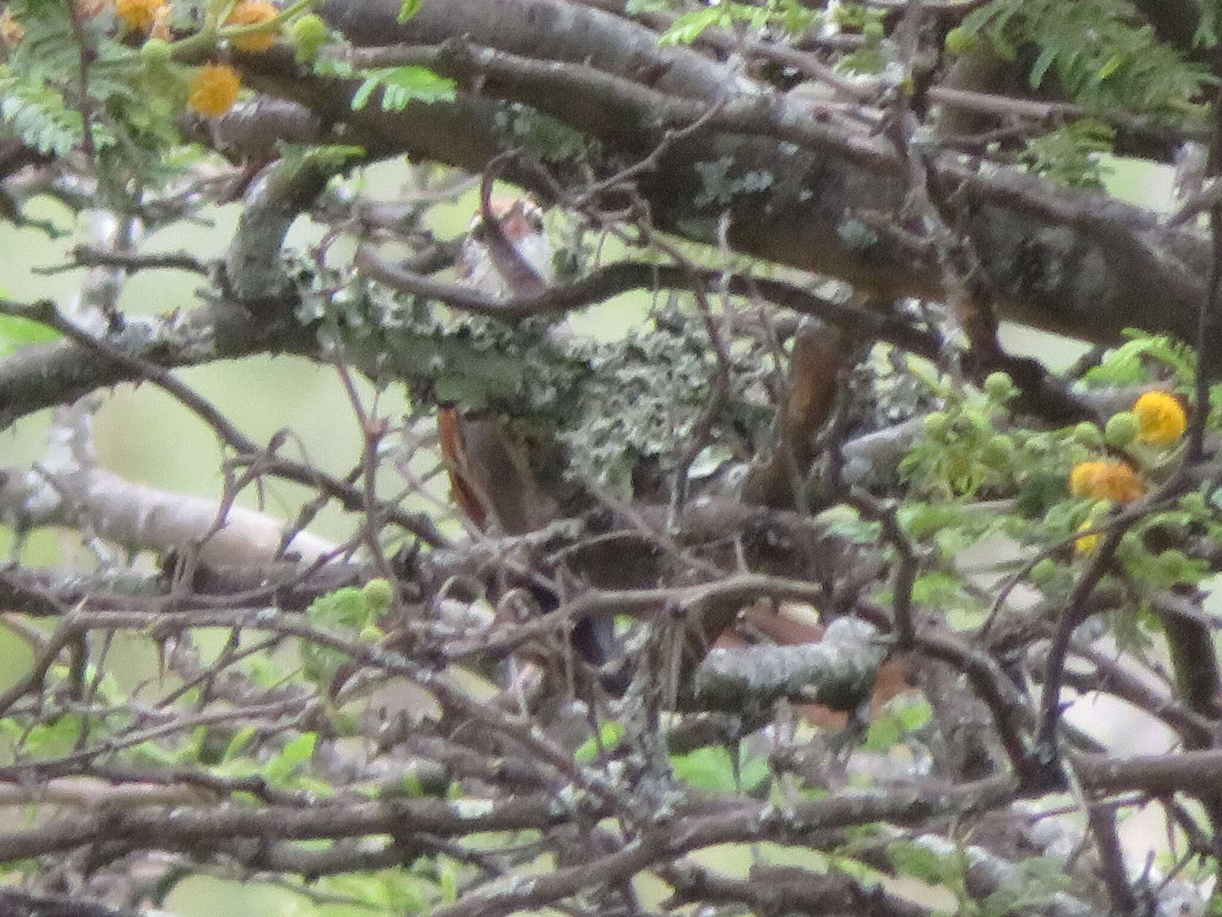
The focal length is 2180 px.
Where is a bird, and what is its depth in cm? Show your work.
Location: (489, 434)
Endpoints: (489, 203), (606, 683)
Span in the image = √((606 − 489)² + (683 − 203)²) = 494 px
True span ≈ 15.7 cm
Distance = focal length × true span / span in the image = 2180 × 15.7 / 494 = 69.3 cm
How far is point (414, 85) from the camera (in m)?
0.482
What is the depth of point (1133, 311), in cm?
53.1
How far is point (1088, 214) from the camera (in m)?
0.518
